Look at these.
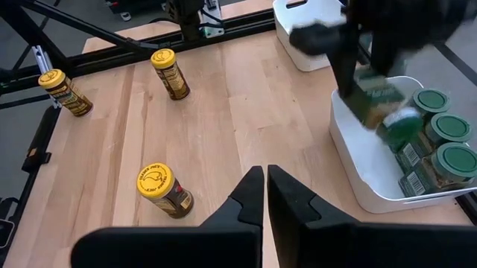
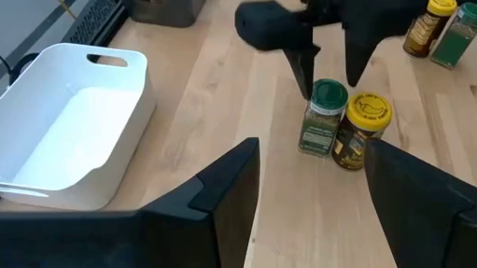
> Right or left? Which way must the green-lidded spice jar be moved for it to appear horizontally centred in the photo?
left
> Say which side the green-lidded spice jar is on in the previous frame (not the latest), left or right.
right
